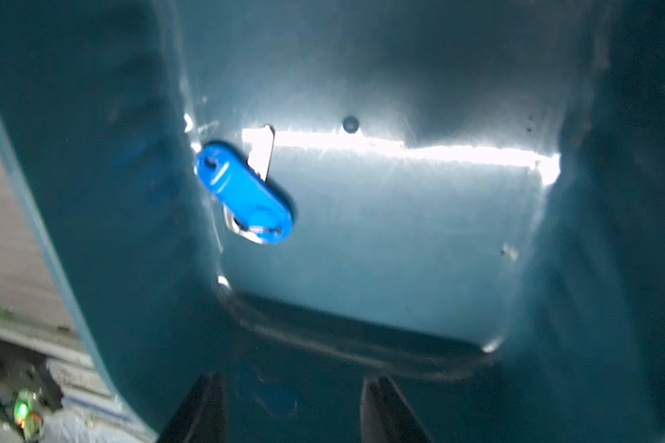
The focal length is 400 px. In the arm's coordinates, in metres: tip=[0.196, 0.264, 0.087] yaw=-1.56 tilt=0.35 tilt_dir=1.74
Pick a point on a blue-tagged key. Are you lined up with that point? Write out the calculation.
Blue-tagged key: pixel (260, 210)
Going straight down, the gripper lands at: (373, 213)
Error right in the image ≈ -0.046 m
Error up in the image ≈ -0.007 m
Image right, in the arm's axes = (cos(yaw), sin(yaw)) = (cos(-1.56), sin(-1.56)) = (0.011, -1.000)
Image up, in the arm's axes = (-sin(yaw), cos(yaw)) = (1.000, 0.011)
Move = error right × image right + error up × image up = -0.046 × (0.011, -1.000) + (-0.007) × (1.000, 0.011) = (-0.008, 0.046) m
Goal = tip + move = (0.196, 0.264) + (-0.008, 0.046) = (0.188, 0.310) m
Distance to move = √((-0.008)² + 0.046²) = 0.047 m
Lined up (within 0.02 m)? 0.047 ≥ 0.02, so no
